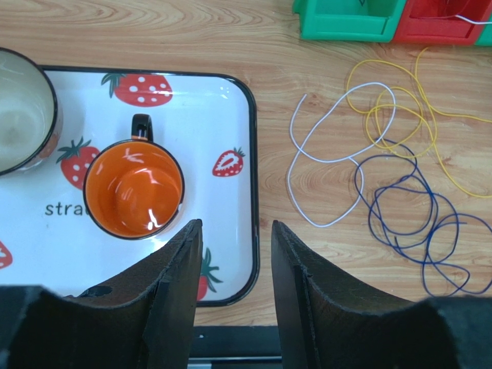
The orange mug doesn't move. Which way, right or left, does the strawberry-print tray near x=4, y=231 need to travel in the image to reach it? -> Right
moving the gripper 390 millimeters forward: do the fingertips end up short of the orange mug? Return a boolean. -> False
